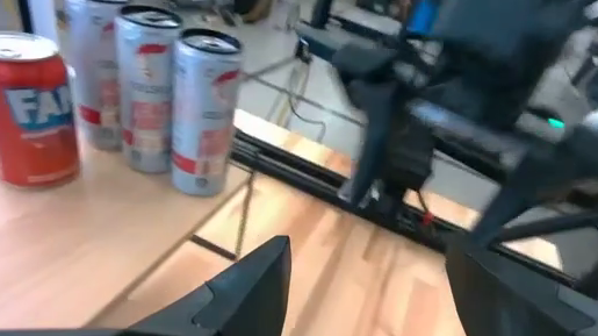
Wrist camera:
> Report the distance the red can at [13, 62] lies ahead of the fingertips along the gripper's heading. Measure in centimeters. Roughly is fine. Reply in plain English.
The approach depth from the fingertips to the red can at [13, 62] is about 19 cm.
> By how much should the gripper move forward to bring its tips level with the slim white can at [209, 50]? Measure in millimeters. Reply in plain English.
Counting only the direction the gripper points, the slim white can at [209, 50] is ahead of the jaw tips by 232 mm.
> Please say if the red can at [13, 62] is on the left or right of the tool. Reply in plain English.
To bring the tool in line with the red can at [13, 62], nudge it left.
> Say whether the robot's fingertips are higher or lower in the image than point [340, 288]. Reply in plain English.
The robot's fingertips are higher in the image.
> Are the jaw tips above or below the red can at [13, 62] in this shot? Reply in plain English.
The jaw tips appear below the red can at [13, 62] in the shot.
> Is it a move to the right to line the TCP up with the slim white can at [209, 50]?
no
